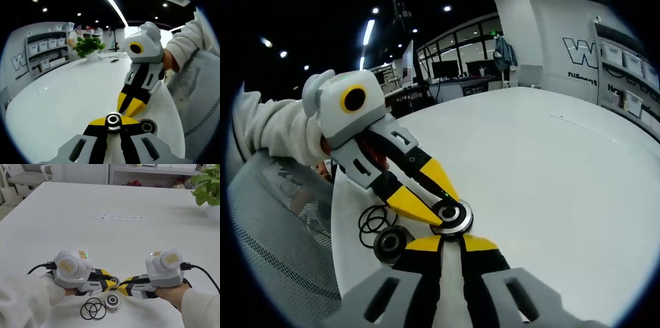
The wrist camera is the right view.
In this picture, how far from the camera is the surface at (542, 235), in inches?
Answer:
4.1 in
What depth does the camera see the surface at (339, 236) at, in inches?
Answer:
5.5 in
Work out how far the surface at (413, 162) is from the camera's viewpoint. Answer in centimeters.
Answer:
13.9 cm
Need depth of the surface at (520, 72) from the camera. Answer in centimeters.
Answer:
171.9 cm
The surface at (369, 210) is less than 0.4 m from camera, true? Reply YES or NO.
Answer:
YES
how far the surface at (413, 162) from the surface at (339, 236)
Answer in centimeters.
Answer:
14.9 cm
